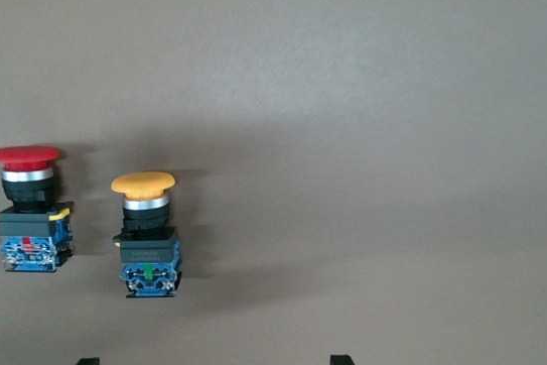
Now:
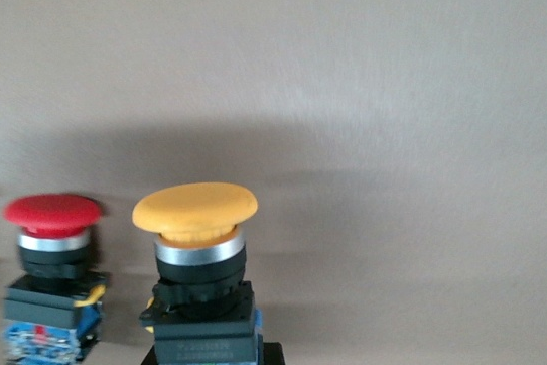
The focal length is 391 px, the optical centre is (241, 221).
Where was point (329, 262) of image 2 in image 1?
[228, 169]
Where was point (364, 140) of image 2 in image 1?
[235, 78]
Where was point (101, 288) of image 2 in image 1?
[67, 209]
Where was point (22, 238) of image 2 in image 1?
[3, 174]
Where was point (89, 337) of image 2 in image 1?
[64, 249]
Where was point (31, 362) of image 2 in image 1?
[24, 267]
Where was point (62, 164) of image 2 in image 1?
[26, 124]
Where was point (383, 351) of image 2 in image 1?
[277, 230]
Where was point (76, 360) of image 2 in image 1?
[56, 263]
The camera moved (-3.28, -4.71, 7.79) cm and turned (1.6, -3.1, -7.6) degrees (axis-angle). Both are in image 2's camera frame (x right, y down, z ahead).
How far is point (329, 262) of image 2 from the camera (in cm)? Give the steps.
Match in image 1: (228, 169)
Lens distortion: small
Corrected for the turn = (228, 169) rotated by (-1.6, 3.1, 7.6) degrees = (255, 180)
Parallax in y = 180 - 262 = -82 px
Pixels from centre = 180 - 221 = -41 px
Depth = (focal length · move down - pixels from centre · move ahead) / parallax = (391 · (-4.71) - (-41) · 7.79) / (-82) = (-1841.61 - (-319.39)) / (-82) = -1522.22 / (-82) = 18.6 cm
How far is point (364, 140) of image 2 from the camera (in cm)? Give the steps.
Match in image 1: (235, 78)
Lens distortion: small
Corrected for the turn = (235, 78) rotated by (-1.6, 3.1, 7.6) degrees = (274, 92)
Parallax in x = 274 - 364 = -90 px
Pixels from centre = 274 - 241 = 33 px
Depth = (focal length · move right - pixels from centre · move ahead) / parallax = (391 · (-3.28) - 33 · 7.79) / (-90) = (-1282.48 - 257.07) / (-90) = -1539.55 / (-90) = 17.1 cm
